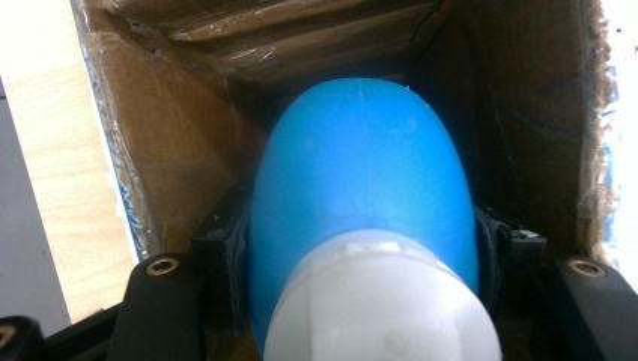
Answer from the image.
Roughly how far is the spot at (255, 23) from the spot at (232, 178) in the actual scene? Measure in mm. 51 mm
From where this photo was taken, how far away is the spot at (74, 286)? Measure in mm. 284 mm
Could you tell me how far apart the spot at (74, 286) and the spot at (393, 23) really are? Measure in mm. 329 mm
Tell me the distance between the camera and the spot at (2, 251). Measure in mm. 688 mm
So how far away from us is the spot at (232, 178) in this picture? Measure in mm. 109 mm
